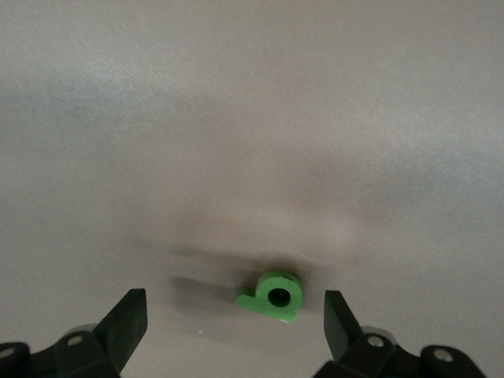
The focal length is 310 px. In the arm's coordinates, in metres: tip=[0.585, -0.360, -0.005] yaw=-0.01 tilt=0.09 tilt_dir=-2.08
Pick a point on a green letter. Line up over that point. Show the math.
Green letter: pixel (272, 298)
Spot straight below the gripper: (235, 306)
Error right in the image: about 0.020 m
Error up in the image: about 0.006 m
Image right, in the arm's axes = (cos(yaw), sin(yaw)) = (cos(-0.01), sin(-0.01)) = (1.000, -0.010)
Image up, in the arm's axes = (-sin(yaw), cos(yaw)) = (0.010, 1.000)
Move = error right * image right + error up * image up = 0.020 * (1.000, -0.010) + 0.006 * (0.010, 1.000) = (0.020, 0.006) m
Goal = tip + move = (0.585, -0.360) + (0.020, 0.006) = (0.605, -0.354) m
Length of the move = sqrt(0.020^2 + 0.006^2) = 0.021 m
Lined up before moving (within 0.02 m)? 0.021 >= 0.02, so no
